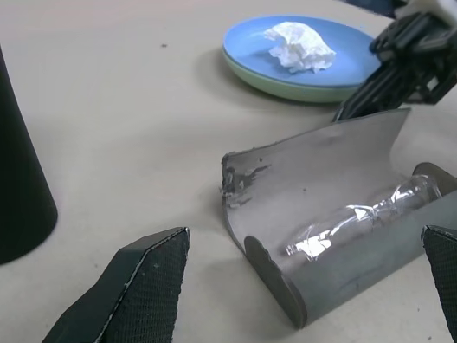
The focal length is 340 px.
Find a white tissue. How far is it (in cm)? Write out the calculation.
Pixel: (303, 51)
Endpoints: (276, 26), (320, 69)
Apparent size = √((320 − 276)² + (69 − 26)²) = 62 px
True size ≈ 6.4 cm
Depth = focal length × true size / apparent size = 340 × 6.4 / 62 = 35.1 cm
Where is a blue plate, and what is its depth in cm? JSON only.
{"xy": [247, 47], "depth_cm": 39.5}
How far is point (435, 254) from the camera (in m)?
0.096
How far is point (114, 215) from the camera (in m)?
0.205
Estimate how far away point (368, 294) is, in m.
0.183
